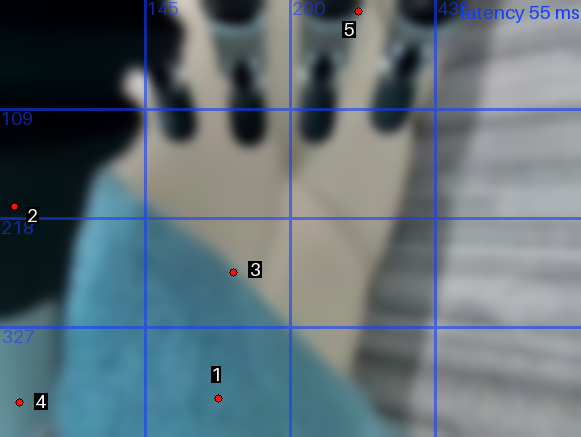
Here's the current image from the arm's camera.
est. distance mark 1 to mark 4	1.9 inches
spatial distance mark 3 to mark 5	3.1 inches
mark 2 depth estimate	2.1 inches
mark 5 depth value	5.2 inches
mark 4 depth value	2.5 inches
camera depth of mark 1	4.1 inches
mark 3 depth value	5.4 inches
